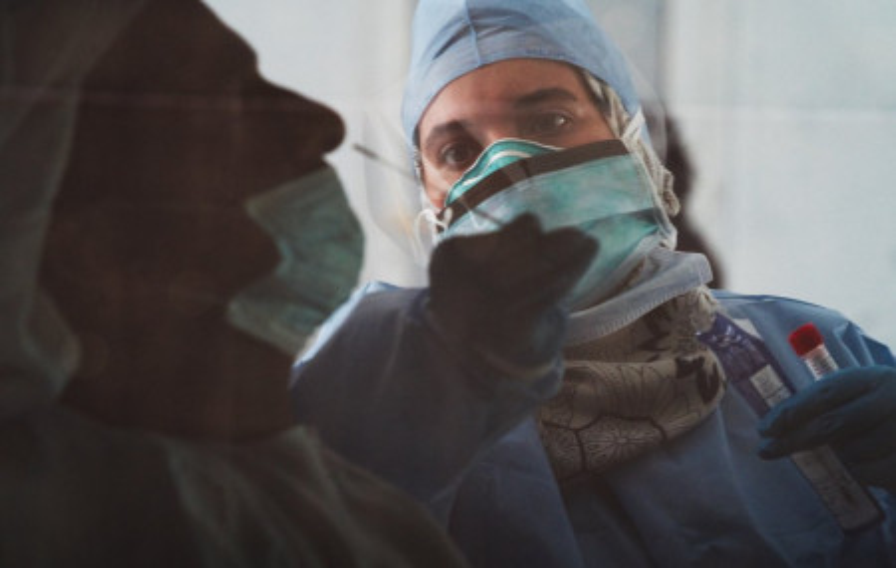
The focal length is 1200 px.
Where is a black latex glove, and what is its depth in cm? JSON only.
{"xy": [508, 289], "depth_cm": 66.8}
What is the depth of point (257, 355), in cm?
65.1
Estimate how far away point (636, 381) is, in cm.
88.4
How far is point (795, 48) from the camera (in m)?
0.801
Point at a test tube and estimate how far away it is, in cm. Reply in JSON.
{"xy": [813, 349], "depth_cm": 87.9}
